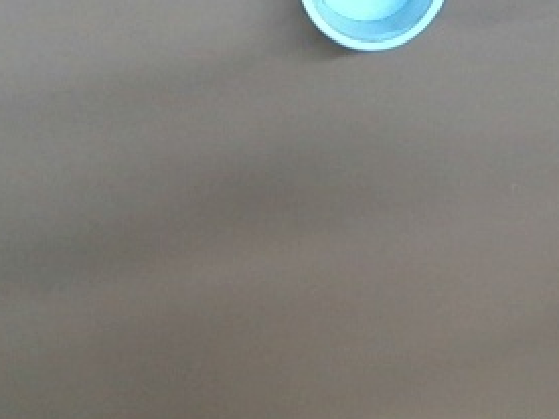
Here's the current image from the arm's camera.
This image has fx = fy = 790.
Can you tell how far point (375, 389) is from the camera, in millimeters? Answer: 663 mm
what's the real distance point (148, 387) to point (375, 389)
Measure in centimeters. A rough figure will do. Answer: 19 cm
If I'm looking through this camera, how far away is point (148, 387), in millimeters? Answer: 681 mm
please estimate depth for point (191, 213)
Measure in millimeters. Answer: 624 mm
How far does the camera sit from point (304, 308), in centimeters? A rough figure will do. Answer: 64 cm
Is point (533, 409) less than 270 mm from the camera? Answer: No
